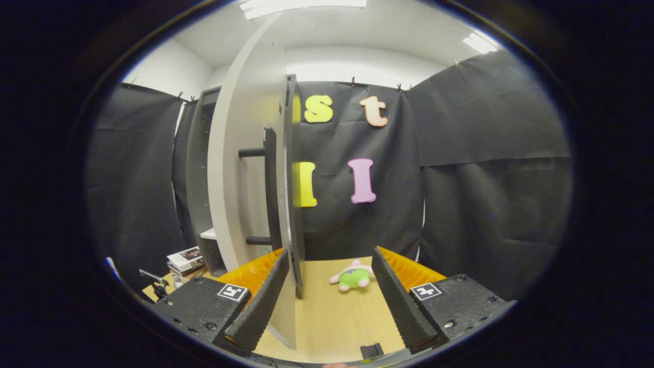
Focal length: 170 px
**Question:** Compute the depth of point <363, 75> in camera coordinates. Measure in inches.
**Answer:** 37.1 inches

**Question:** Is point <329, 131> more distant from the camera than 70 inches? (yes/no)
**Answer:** No

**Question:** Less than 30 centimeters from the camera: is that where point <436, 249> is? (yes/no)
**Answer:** No

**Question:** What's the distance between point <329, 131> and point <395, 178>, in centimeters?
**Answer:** 51.8 centimeters

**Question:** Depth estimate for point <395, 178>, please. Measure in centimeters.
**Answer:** 93.4 centimeters

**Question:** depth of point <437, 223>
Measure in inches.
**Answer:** 32.3 inches

